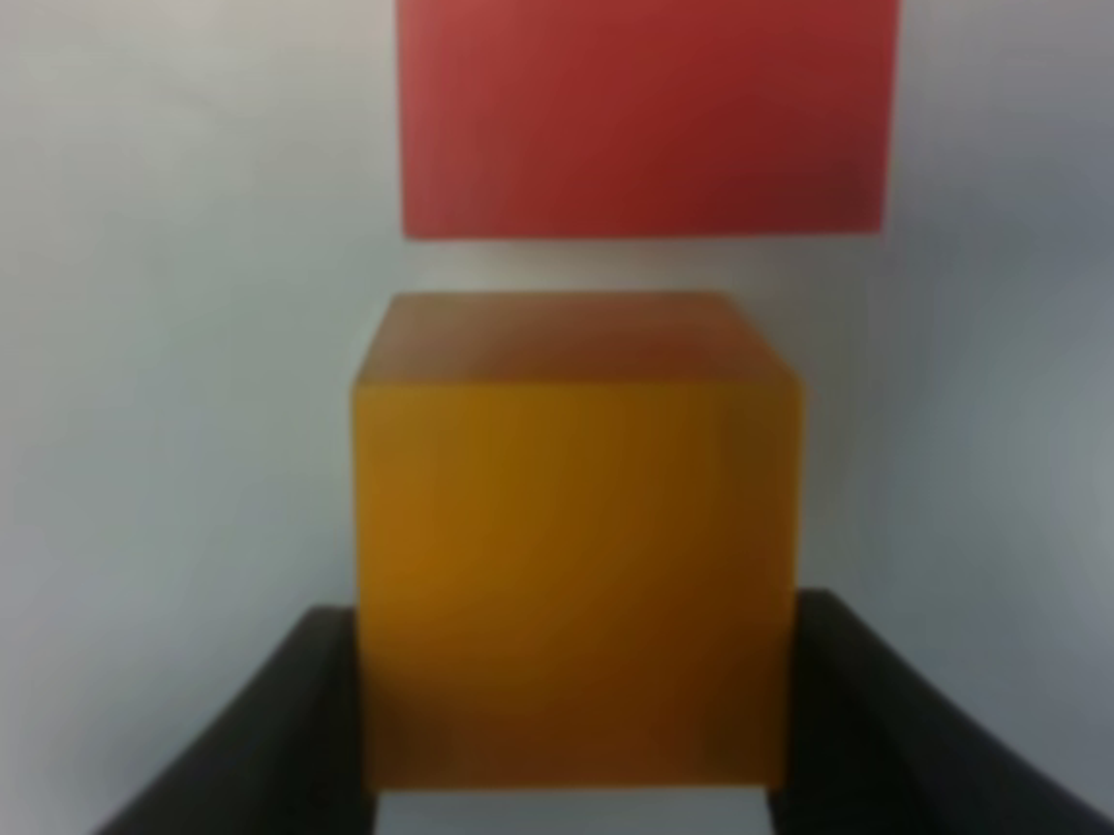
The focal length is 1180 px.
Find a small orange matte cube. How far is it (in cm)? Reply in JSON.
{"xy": [574, 547], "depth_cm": 10.4}
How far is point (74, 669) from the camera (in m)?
0.14
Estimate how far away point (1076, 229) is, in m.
0.14
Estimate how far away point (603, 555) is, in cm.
10.4
